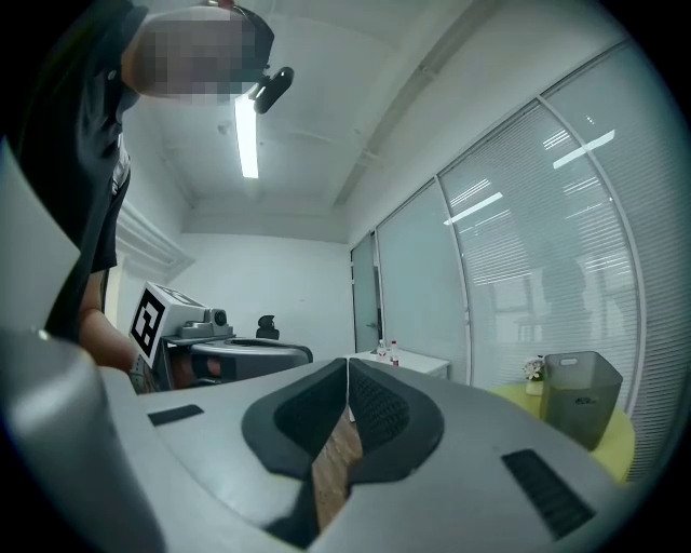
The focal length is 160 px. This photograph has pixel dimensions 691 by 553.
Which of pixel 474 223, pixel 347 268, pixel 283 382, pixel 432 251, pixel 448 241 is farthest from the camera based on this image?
pixel 347 268

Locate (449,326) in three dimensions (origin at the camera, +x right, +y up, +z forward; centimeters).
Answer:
(82.4, -40.5, 116.2)

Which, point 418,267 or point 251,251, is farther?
point 251,251

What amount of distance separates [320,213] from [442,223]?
2.362 metres

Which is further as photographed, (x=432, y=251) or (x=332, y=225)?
(x=332, y=225)

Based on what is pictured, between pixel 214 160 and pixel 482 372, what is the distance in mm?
3916

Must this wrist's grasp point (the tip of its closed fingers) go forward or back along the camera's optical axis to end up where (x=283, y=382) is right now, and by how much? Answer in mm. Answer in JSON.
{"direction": "back", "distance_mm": 37}

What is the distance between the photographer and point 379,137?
1.924 m

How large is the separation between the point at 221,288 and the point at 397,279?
2.567 m

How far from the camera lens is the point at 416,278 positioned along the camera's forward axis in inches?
61.12

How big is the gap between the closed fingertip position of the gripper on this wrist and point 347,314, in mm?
2798

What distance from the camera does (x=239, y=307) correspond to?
2.237 meters

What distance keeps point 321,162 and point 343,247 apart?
1.535 meters

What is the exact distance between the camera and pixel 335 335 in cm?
268.7

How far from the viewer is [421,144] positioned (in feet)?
4.591

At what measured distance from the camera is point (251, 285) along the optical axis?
2364 millimetres

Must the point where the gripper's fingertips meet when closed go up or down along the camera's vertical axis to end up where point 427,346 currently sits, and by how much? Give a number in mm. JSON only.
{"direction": "down", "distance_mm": 588}

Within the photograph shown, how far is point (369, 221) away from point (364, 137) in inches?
47.02

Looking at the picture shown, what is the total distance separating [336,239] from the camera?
3050 mm

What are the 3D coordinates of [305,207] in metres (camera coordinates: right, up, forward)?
(-0.810, 1.317, 2.948)

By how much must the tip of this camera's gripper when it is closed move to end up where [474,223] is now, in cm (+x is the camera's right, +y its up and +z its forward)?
(94.6, 44.8, 89.1)

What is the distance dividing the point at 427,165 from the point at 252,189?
2570 millimetres

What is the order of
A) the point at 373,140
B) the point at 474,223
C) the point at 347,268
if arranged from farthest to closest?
the point at 347,268 → the point at 373,140 → the point at 474,223

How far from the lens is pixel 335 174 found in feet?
8.162

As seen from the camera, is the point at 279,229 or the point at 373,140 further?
the point at 279,229

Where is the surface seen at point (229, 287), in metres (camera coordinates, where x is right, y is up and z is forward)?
(-1.845, -0.178, 2.236)

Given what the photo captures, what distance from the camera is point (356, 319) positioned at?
2.729 meters
